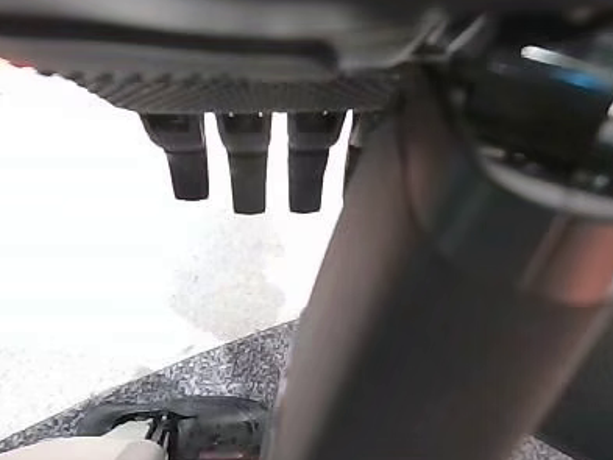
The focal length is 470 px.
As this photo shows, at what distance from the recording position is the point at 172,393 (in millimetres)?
477

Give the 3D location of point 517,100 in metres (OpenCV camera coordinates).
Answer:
(0.021, -0.013, 0.049)

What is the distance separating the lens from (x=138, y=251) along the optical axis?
526 millimetres

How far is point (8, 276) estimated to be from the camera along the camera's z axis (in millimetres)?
492

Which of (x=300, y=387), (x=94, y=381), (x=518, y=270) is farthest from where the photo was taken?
(x=94, y=381)

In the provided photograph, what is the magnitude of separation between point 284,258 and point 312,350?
0.493 metres

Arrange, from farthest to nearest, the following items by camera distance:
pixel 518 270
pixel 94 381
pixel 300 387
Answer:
pixel 94 381 > pixel 300 387 > pixel 518 270

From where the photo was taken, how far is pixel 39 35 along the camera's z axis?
5.2cm

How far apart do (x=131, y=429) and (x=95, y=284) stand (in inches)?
6.75

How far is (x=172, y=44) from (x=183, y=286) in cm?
49.4

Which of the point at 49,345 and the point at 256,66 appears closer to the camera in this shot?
the point at 256,66

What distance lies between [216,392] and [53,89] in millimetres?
412

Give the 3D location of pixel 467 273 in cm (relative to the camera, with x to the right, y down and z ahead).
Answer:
(1.5, 0.4, 4.6)

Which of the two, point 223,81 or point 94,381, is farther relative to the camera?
point 94,381

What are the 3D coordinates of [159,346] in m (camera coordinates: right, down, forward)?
(-0.157, 0.126, 0.499)

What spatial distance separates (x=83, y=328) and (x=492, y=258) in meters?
0.523

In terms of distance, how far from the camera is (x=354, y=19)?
5.2cm

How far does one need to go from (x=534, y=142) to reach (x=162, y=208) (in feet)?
1.752

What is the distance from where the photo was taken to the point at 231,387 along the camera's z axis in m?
0.491

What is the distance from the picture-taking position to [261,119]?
0.149m

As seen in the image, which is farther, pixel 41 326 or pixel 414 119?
pixel 41 326

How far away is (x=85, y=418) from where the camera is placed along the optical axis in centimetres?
45.1

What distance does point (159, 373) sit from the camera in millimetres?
485
